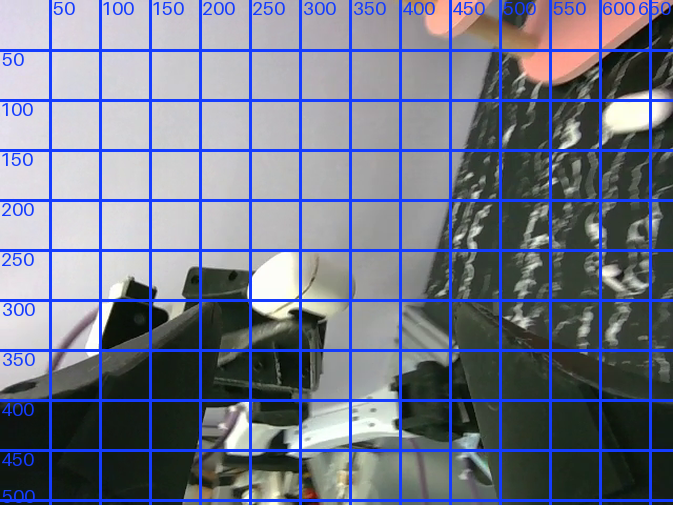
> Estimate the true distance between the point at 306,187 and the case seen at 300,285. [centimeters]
around 56.5 cm
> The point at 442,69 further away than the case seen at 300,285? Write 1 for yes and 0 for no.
1
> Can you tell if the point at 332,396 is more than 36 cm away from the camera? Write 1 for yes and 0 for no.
1
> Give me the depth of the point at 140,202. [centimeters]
around 66.4 cm
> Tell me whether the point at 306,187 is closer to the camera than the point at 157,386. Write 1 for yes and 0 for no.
0
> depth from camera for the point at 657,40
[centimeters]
around 44.1 cm
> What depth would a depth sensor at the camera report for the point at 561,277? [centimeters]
around 50.2 cm
